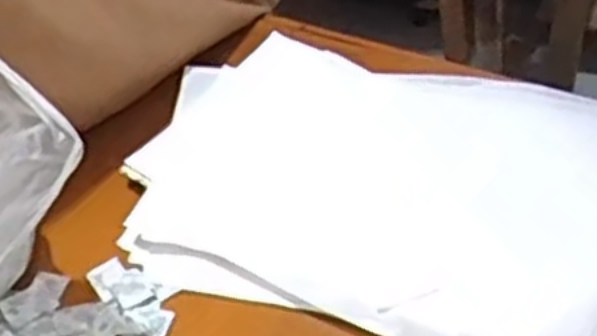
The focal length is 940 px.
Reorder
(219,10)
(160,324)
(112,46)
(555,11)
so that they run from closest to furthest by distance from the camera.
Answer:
(160,324) → (112,46) → (219,10) → (555,11)

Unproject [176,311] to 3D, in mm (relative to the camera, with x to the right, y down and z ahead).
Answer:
(-97, 114, 757)

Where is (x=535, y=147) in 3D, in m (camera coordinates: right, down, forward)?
(0.205, -0.018, 0.805)

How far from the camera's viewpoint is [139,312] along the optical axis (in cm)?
75.7

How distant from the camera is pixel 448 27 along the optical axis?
1.254 meters

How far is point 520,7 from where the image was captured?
67.82 inches

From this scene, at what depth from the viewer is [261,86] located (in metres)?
0.913

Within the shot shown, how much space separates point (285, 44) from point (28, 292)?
0.339 meters

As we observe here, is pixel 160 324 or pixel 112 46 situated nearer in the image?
pixel 160 324

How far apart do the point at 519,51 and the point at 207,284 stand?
119.8 centimetres

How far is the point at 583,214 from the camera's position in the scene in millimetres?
764

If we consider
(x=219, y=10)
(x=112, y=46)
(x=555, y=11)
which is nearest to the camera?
(x=112, y=46)

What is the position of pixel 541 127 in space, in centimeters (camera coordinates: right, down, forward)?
(21.2, -3.6, 81.2)

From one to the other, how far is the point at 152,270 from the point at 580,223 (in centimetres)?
35.4

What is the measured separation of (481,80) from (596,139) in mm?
123

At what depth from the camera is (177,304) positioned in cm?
76.1

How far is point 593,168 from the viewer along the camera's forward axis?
776 mm

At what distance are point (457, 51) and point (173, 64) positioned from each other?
532mm

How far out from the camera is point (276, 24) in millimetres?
973

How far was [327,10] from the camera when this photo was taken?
2137 mm

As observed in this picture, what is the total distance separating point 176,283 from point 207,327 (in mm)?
49
